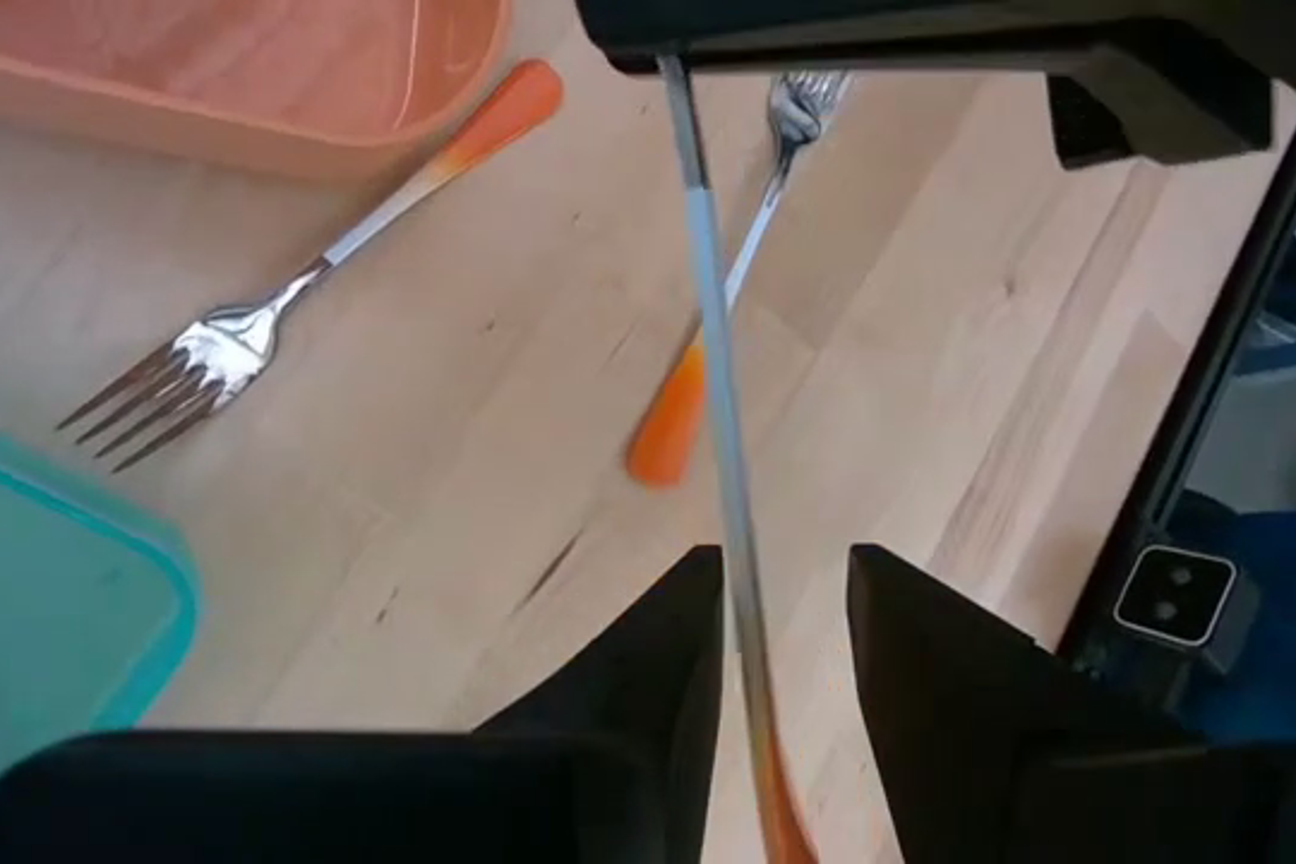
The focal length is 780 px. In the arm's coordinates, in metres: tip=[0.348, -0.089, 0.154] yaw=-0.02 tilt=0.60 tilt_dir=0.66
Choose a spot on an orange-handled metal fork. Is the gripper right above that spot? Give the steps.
Orange-handled metal fork: pixel (200, 370)
Where the gripper would land: (513, 505)
Offset right in the image: about -0.087 m
Offset up in the image: about 0.040 m
Image right, in the arm's axes = (cos(yaw), sin(yaw)) = (cos(-0.02), sin(-0.02)) = (1.000, -0.020)
Image up, in the arm's axes = (-sin(yaw), cos(yaw)) = (0.020, 1.000)
Move = offset right * image right + offset up * image up = -0.087 * (1.000, -0.020) + 0.040 * (0.020, 1.000) = (-0.086, 0.042) m
New position = tip + move = (0.348, -0.089) + (-0.086, 0.042) = (0.262, -0.047) m
Length of the move = sqrt((-0.086)^2 + 0.042^2) = 0.096 m
Lined up (within 0.02 m)? 0.096 >= 0.02, so no
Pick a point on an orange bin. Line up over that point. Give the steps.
Orange bin: pixel (301, 87)
Where the gripper would land: (513, 505)
Offset right in the image: about -0.062 m
Offset up in the image: about 0.122 m
Image right, in the arm's axes = (cos(yaw), sin(yaw)) = (cos(-0.02), sin(-0.02)) = (1.000, -0.020)
Image up, in the arm's axes = (-sin(yaw), cos(yaw)) = (0.020, 1.000)
Move = offset right * image right + offset up * image up = -0.062 * (1.000, -0.020) + 0.122 * (0.020, 1.000) = (-0.060, 0.123) m
New position = tip + move = (0.348, -0.089) + (-0.060, 0.123) = (0.288, 0.034) m
Length of the move = sqrt((-0.060)^2 + 0.123^2) = 0.137 m
Already lined up (within 0.02 m)? 0.137 >= 0.02, so no
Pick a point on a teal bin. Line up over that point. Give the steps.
Teal bin: pixel (66, 572)
Where the gripper would land: (513, 505)
Offset right in the image: about -0.117 m
Offset up in the image: about -0.014 m
Image right, in the arm's axes = (cos(yaw), sin(yaw)) = (cos(-0.02), sin(-0.02)) = (1.000, -0.020)
Image up, in the arm's axes = (-sin(yaw), cos(yaw)) = (0.020, 1.000)
Move = offset right * image right + offset up * image up = -0.117 * (1.000, -0.020) + (-0.014) * (0.020, 1.000) = (-0.117, -0.012) m
New position = tip + move = (0.348, -0.089) + (-0.117, -0.012) = (0.231, -0.101) m
Length of the move = sqrt((-0.117)^2 + (-0.012)^2) = 0.118 m
Already lined up (within 0.02 m)? 0.118 >= 0.02, so no
